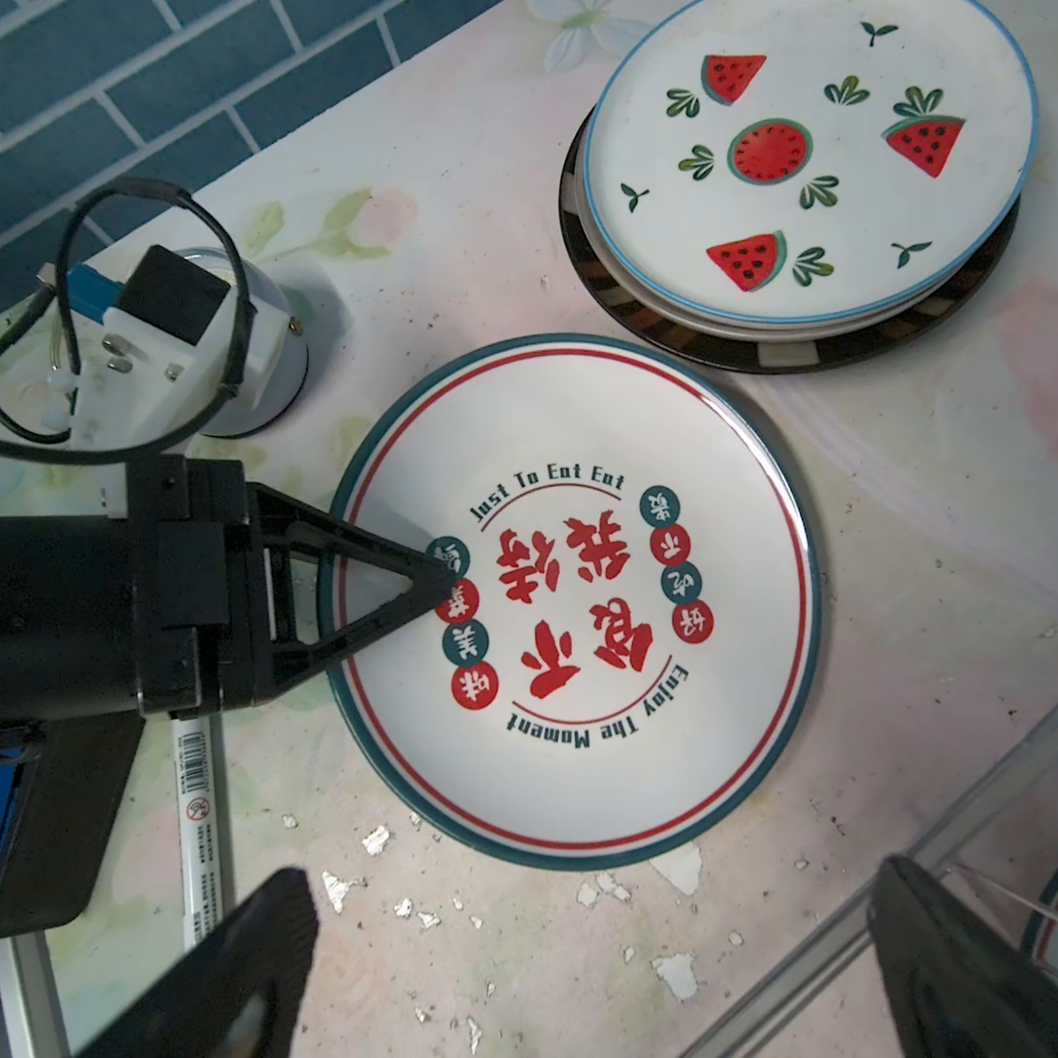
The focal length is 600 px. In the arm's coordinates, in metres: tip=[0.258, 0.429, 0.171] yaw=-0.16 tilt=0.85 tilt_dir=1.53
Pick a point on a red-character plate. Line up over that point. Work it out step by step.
Red-character plate: at (572, 714)
Going straight down, the gripper lands at: (628, 845)
Error right in the image ≈ -0.023 m
Error up in the image ≈ 0.046 m
Image right, in the arm's axes = (cos(yaw), sin(yaw)) = (cos(-0.16), sin(-0.16)) = (0.987, -0.159)
Image up, in the arm's axes = (-sin(yaw), cos(yaw)) = (0.159, 0.987)
Move = error right × image right + error up × image up = -0.023 × (0.987, -0.159) + 0.046 × (0.159, 0.987) = (-0.015, 0.049) m
Target = tip + move = (0.258, 0.429) + (-0.015, 0.049) = (0.243, 0.478) m
Length of the move = √((-0.015)² + 0.049²) = 0.051 m
Lined up before the move (within 0.02 m)? 0.051 ≥ 0.02, so no
